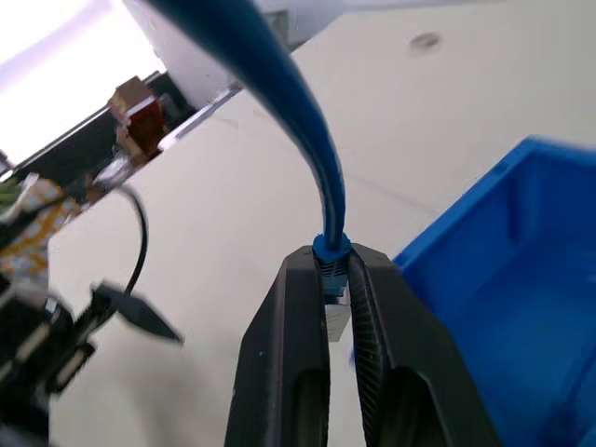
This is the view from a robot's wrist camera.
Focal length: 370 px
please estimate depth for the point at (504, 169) Approximately 20.8 cm.
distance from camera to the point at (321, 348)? Approximately 6.0 cm.
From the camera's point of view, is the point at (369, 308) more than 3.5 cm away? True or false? True.
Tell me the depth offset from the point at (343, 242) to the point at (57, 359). Approximately 13.1 cm.
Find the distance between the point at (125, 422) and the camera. Approximately 30.6 cm.
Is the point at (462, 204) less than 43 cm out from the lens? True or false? True.
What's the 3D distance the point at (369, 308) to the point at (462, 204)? Approximately 15.8 cm.
